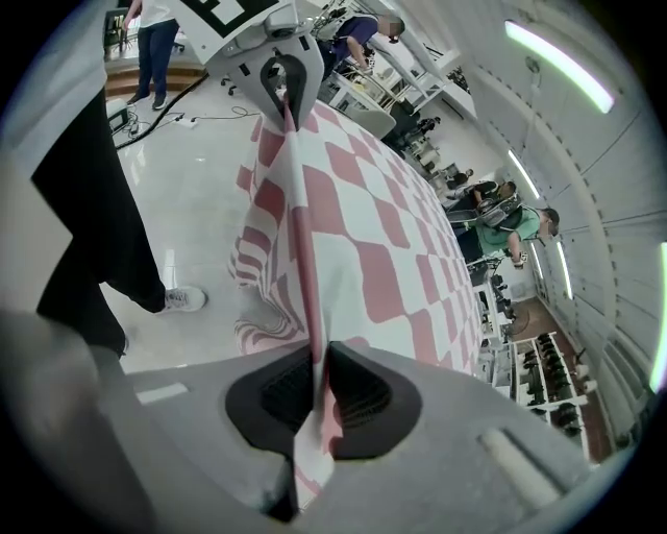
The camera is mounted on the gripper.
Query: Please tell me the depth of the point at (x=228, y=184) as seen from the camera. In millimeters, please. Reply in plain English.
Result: The point at (x=228, y=184) has a depth from the camera of 932 millimeters.
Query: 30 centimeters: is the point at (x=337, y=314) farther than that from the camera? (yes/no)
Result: no
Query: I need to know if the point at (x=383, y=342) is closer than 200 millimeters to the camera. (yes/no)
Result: yes
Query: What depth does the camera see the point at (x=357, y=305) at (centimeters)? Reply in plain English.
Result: The point at (x=357, y=305) sits 13.1 centimeters from the camera.
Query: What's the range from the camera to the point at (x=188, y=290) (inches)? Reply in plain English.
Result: Measured from the camera, the point at (x=188, y=290) is 24.3 inches away.
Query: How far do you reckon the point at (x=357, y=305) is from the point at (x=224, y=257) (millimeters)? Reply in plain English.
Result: The distance from the point at (x=357, y=305) to the point at (x=224, y=257) is 926 millimeters.
